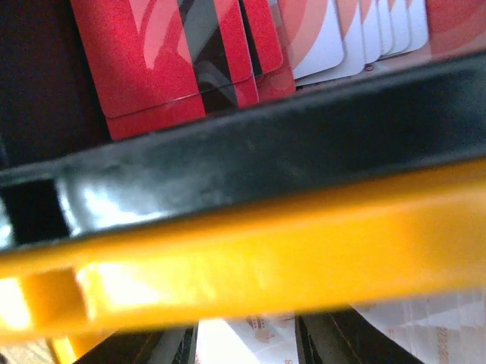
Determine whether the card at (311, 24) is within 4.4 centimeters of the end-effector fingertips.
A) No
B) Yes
A)
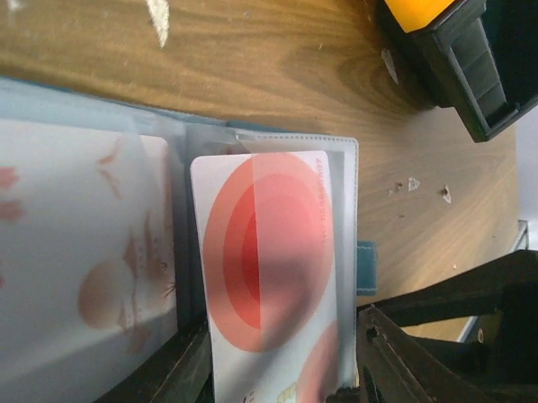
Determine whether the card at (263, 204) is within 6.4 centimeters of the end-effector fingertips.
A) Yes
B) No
A)
